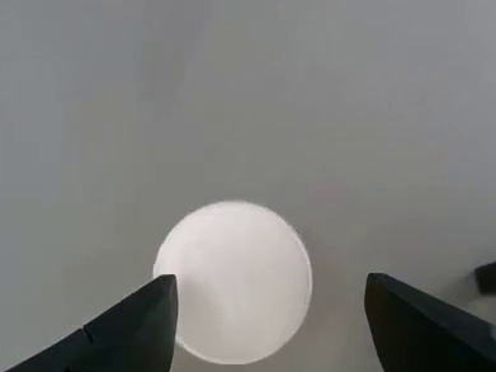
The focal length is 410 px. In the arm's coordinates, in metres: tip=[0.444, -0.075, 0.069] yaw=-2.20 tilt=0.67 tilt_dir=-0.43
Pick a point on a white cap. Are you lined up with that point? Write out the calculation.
White cap: pixel (234, 279)
Spot straight below the gripper: (283, 297)
Offset right in the picture ≈ -0.012 m
Offset up in the picture ≈ 0.005 m
Picture right, in the arm's axes = (cos(yaw), sin(yaw)) = (cos(-2.20), sin(-2.20)) = (-0.589, -0.808)
Picture up, in the arm's axes = (-sin(yaw), cos(yaw)) = (0.808, -0.589)
Move = offset right × picture right + offset up × picture up = -0.012 × (-0.589, -0.808) + 0.005 × (0.808, -0.589) = (0.011, 0.007) m
Goal = tip + move = (0.444, -0.075) + (0.011, 0.007) = (0.455, -0.068) m
Distance to move = √(0.011² + 0.007²) = 0.013 m
Lined up (within 0.02 m)? 0.013 < 0.02, so yes
